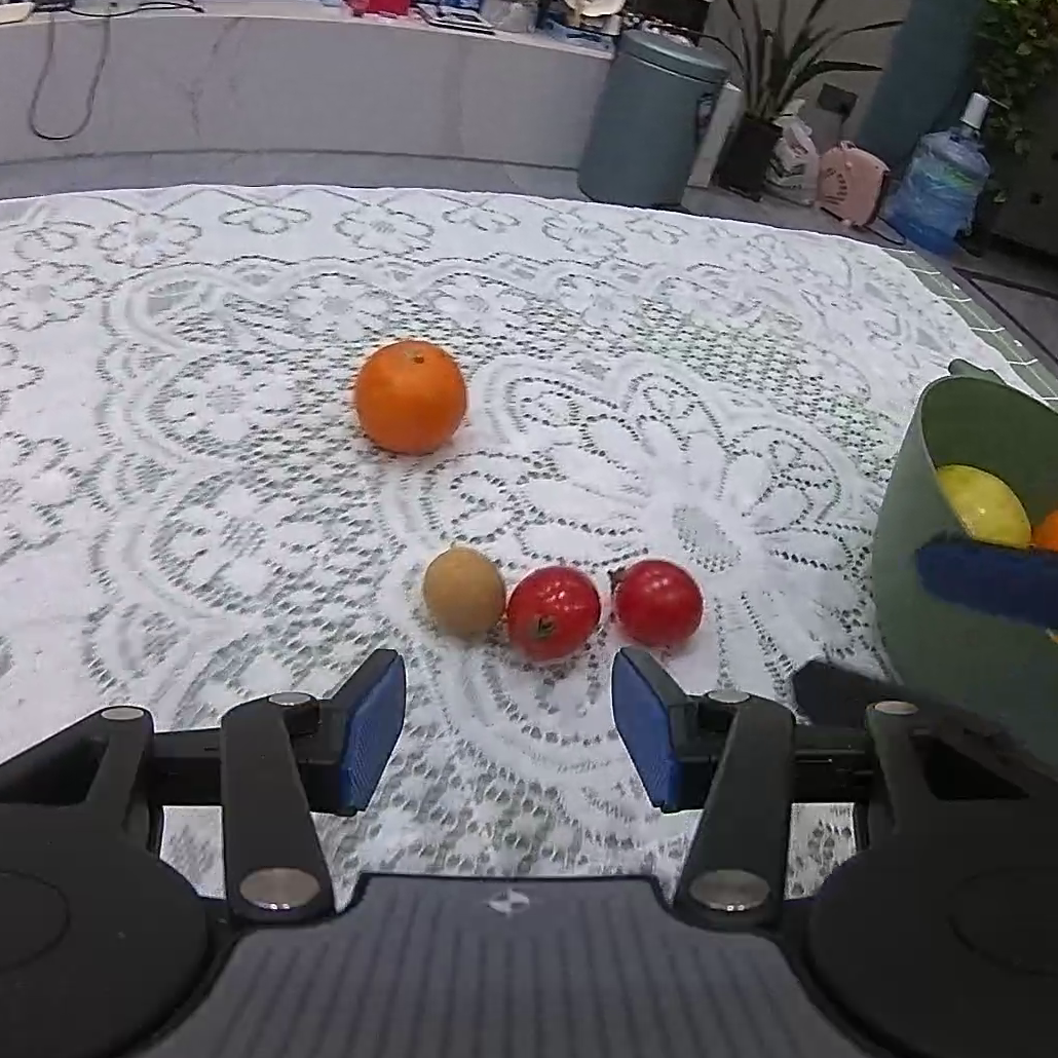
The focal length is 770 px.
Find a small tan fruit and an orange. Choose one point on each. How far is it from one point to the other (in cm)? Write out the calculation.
Small tan fruit: pixel (462, 593), depth: about 23.5 cm
Orange: pixel (410, 398), depth: about 27.9 cm
Offset in the image plane: about 6.9 cm
Depth offset = 27.9 - 23.5 = 4.4 cm
Total distance = sqrt(offset in the image plane^2 + depth offset^2) = sqrt(6.9^2 + 4.4^2) = 8.2 cm
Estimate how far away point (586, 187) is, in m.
1.697
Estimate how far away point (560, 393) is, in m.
0.353
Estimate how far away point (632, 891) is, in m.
0.060
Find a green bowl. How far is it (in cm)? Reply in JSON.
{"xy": [914, 619], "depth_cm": 24.8}
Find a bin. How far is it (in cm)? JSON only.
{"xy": [652, 106], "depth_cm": 148.3}
